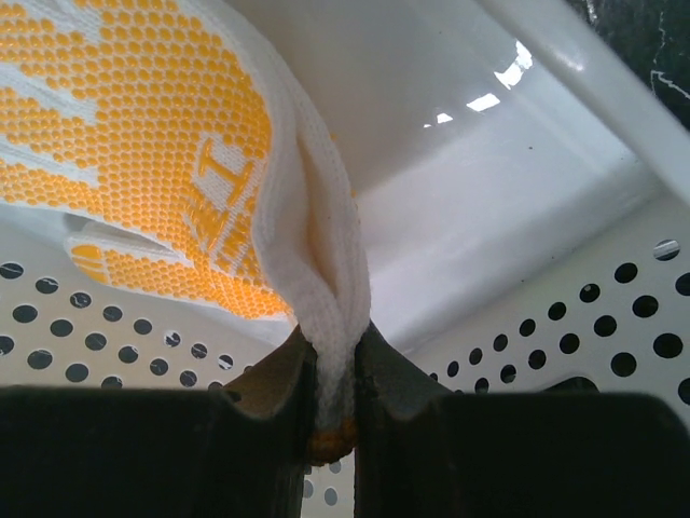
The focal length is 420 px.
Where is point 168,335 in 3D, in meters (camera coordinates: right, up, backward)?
(-0.087, -0.035, -0.208)

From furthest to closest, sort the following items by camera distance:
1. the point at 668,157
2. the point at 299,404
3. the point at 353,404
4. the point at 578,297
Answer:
the point at 578,297, the point at 668,157, the point at 353,404, the point at 299,404

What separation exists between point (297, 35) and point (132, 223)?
90mm

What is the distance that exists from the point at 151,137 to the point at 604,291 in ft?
0.58

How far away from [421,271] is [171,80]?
0.12 m

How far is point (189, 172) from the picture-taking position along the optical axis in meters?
0.14

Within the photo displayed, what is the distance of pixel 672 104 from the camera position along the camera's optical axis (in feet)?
0.43

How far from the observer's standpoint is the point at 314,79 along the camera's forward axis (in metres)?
0.14

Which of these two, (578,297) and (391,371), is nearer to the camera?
(391,371)

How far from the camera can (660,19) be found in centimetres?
11.6

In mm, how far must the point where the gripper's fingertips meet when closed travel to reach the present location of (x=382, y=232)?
47

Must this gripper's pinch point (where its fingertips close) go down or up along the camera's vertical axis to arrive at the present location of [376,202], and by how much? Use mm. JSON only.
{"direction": "up", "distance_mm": 44}

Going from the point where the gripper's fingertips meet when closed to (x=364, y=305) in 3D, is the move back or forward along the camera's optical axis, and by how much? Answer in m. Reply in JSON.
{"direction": "back", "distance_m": 0.035}

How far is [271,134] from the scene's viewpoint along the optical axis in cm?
12.0

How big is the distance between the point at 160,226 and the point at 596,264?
0.17 meters

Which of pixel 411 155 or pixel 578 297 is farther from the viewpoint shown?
pixel 578 297

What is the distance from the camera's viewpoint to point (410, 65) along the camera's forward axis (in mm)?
131

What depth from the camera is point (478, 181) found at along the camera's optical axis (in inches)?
6.20

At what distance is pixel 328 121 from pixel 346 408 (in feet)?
0.31

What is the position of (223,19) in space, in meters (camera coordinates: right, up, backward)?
(-0.031, 0.062, -0.107)

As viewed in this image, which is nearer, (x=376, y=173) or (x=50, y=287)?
(x=376, y=173)

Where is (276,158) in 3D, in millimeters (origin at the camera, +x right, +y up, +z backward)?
(-19, 29, -116)

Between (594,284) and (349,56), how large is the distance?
0.431 feet

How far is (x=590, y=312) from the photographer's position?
171mm

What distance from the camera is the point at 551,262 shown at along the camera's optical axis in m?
0.18

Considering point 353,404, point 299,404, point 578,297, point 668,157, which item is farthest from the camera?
point 578,297

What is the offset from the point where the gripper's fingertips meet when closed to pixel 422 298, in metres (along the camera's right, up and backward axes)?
(0.039, 0.003, -0.055)
